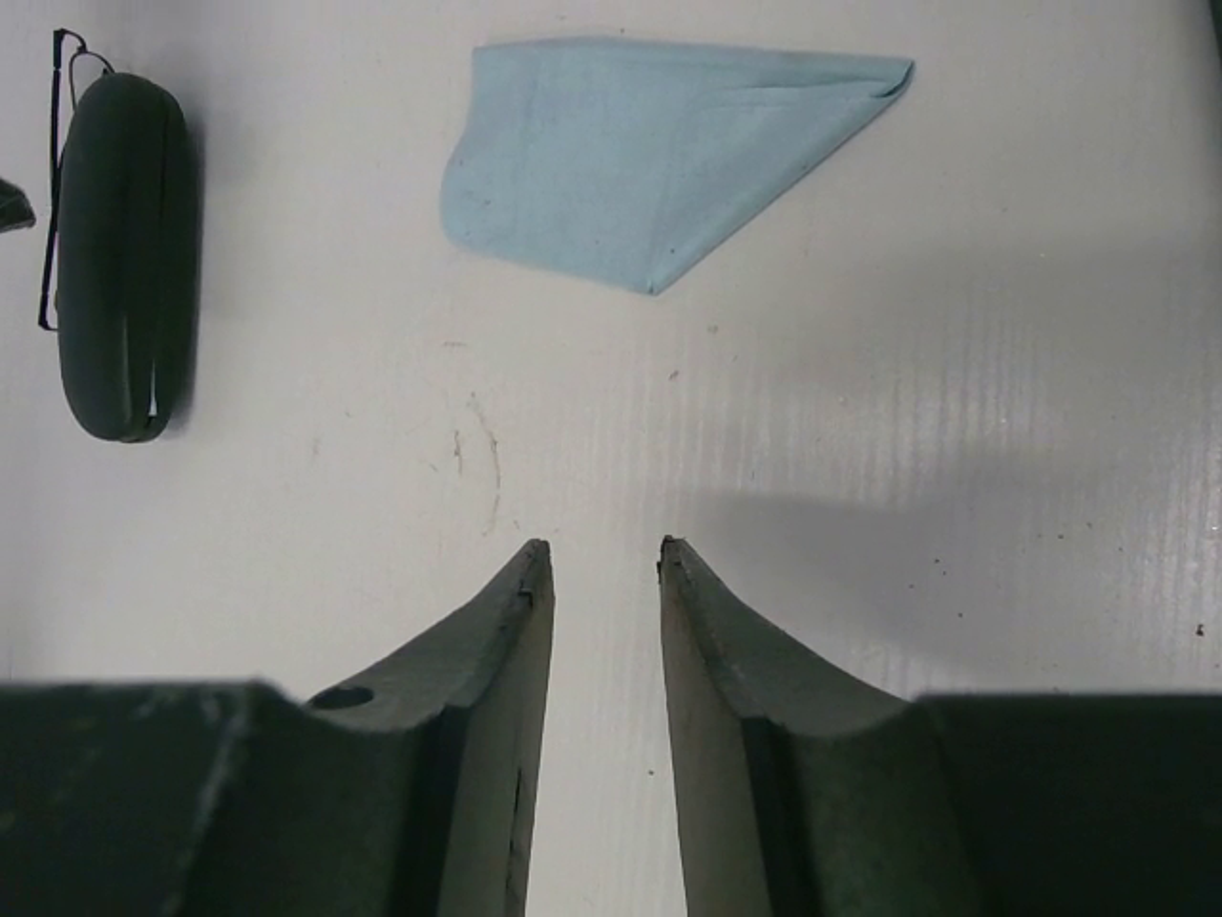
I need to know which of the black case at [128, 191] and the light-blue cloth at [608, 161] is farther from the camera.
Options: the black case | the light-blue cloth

the black case

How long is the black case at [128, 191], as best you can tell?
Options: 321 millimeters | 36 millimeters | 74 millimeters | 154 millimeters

154 millimeters

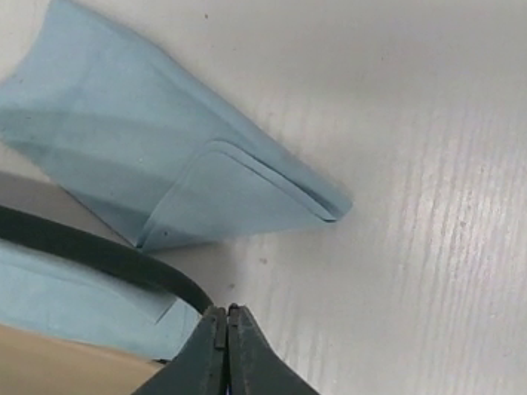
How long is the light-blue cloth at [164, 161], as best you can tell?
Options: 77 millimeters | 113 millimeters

113 millimeters

